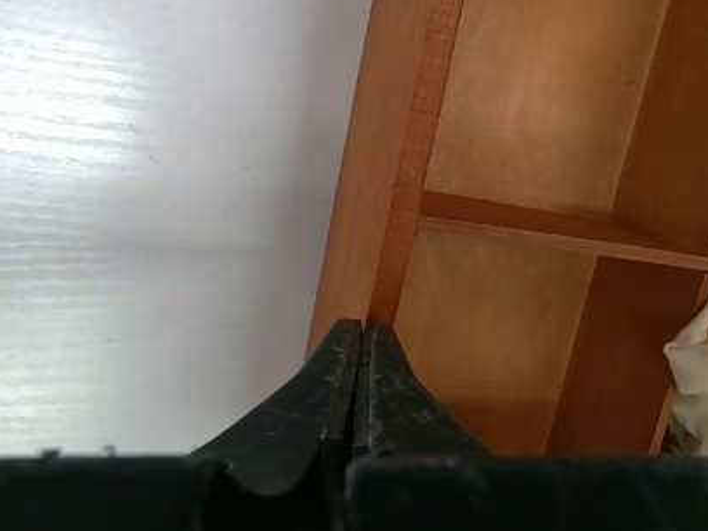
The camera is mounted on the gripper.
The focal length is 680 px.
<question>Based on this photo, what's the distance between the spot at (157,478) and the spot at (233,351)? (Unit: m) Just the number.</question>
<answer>0.159</answer>
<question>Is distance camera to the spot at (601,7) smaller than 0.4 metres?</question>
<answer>Yes.</answer>
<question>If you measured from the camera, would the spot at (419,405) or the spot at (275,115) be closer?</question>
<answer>spot at (419,405)</answer>
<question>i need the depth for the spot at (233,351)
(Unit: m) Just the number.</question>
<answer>0.191</answer>
